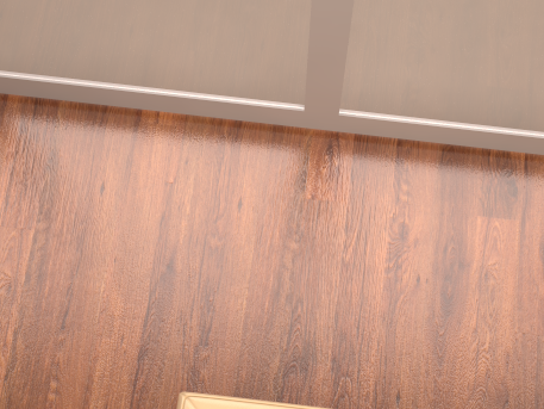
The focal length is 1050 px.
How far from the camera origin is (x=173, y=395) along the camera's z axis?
2812 millimetres

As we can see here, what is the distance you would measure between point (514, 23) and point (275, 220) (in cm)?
88

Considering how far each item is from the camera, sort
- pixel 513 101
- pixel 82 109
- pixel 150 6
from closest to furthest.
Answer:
pixel 150 6 < pixel 513 101 < pixel 82 109

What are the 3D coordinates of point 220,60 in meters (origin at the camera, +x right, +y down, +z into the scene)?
(-0.13, -0.38, 2.84)

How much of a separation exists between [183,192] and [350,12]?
784 mm

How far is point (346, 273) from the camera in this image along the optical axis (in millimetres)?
2953

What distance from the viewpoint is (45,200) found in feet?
9.96

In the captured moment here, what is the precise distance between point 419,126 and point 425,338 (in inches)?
23.6

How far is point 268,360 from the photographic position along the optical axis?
112 inches

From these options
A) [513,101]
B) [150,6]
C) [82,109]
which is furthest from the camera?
[82,109]

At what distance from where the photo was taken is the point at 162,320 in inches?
114

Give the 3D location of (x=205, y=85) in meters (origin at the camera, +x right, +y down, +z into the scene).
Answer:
(-0.18, -0.33, 2.97)

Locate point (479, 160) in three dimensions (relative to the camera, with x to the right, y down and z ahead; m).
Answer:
(0.60, -0.13, 3.09)

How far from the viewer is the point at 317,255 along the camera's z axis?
2974 mm

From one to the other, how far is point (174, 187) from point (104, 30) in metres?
0.51

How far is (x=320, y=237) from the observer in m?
3.00

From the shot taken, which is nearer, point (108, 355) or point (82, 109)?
point (108, 355)

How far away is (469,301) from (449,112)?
52 centimetres

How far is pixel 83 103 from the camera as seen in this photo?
3161 mm

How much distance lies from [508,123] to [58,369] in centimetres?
141

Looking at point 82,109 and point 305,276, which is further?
point 82,109

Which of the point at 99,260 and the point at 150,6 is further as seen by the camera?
the point at 99,260

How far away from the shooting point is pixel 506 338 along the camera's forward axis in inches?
113
